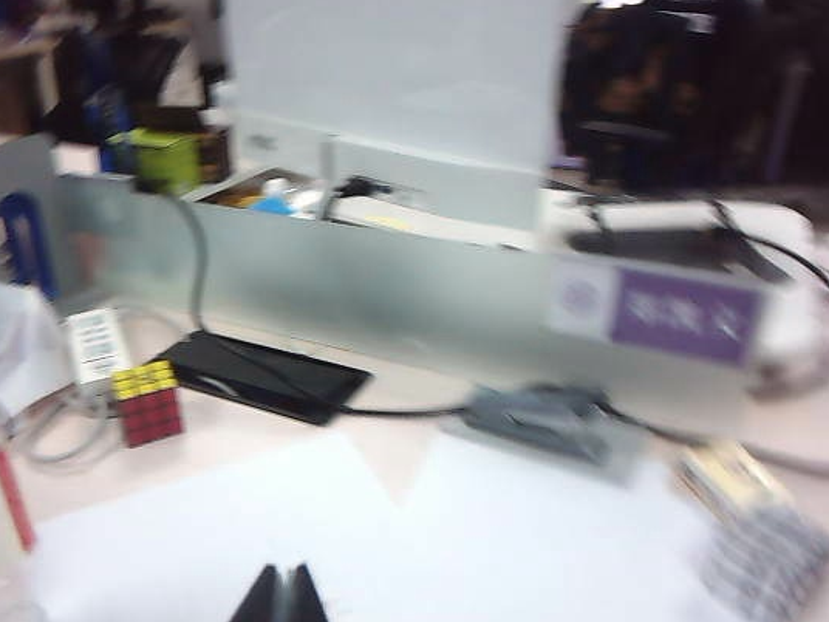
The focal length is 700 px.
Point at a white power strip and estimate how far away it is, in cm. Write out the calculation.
Position in the image: (98, 350)
Edges: (72, 357), (126, 346)
Size in pixels = √((126 − 72)² + (357 − 346)²) = 55 px
Real size ≈ 5.9 cm
Distance from the camera = focal length × real size / size in pixels = 700 × 5.9 / 55 = 75.1 cm
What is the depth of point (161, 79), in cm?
230.5
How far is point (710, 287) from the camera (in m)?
0.613
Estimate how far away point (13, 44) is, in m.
3.490
